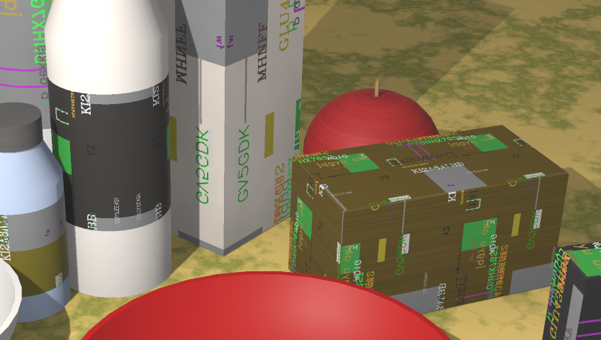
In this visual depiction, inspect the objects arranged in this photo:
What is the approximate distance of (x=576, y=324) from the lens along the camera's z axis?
0.482m

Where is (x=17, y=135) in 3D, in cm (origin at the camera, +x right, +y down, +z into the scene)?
(-13.3, -1.6, 52.7)

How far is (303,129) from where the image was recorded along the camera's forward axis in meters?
0.785

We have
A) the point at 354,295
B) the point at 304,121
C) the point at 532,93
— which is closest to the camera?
the point at 354,295

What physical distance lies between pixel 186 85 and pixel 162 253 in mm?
91

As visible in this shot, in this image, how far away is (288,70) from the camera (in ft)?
2.045

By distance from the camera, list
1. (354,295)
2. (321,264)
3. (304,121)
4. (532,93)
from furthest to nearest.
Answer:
(532,93) → (304,121) → (321,264) → (354,295)

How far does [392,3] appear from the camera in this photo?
1.049 meters

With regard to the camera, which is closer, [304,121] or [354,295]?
[354,295]

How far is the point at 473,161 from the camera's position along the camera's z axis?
0.588 metres

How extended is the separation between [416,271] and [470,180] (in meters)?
0.054

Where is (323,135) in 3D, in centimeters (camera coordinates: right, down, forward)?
(1.3, -2.0, 63.8)

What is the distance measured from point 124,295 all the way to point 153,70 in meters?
0.124

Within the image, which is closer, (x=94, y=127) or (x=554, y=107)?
(x=94, y=127)

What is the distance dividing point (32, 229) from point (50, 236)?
12 mm

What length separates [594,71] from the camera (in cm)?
90.9

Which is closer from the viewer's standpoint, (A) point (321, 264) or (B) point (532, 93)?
(A) point (321, 264)

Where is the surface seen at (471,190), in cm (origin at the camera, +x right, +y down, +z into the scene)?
(8.5, 1.0, 56.0)

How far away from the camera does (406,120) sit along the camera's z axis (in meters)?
0.633

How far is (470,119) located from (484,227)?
24.9cm

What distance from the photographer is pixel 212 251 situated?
2.069 ft

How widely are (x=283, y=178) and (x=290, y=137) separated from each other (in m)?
0.025

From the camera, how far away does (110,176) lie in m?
0.554
